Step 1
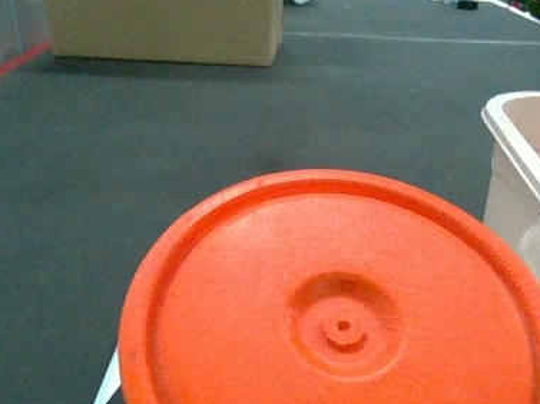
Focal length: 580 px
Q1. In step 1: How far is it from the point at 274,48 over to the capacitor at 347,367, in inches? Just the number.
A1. 48.4

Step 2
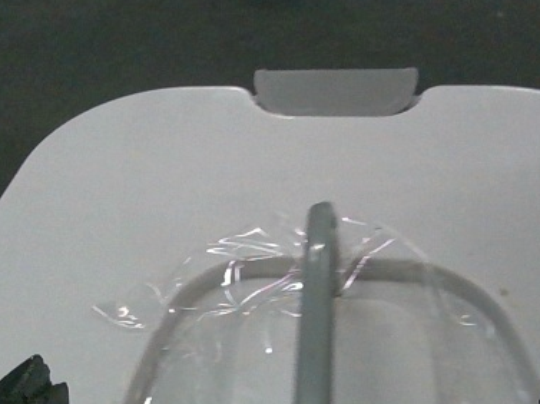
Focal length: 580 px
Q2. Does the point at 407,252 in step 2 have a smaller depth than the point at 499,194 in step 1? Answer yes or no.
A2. Yes.

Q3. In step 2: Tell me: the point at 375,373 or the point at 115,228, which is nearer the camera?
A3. point at 375,373

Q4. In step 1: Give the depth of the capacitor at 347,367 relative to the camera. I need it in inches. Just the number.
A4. 2.4

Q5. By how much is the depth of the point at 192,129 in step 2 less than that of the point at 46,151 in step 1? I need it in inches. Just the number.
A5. 21.2

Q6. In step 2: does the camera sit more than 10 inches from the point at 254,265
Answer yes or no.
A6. No.

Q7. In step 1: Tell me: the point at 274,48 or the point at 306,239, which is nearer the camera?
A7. point at 306,239

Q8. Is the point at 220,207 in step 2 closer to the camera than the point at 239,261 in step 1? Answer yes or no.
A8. No.

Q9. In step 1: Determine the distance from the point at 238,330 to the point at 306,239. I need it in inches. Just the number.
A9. 0.5

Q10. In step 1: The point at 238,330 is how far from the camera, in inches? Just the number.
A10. 2.5

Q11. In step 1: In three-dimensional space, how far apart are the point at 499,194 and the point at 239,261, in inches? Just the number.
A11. 16.5

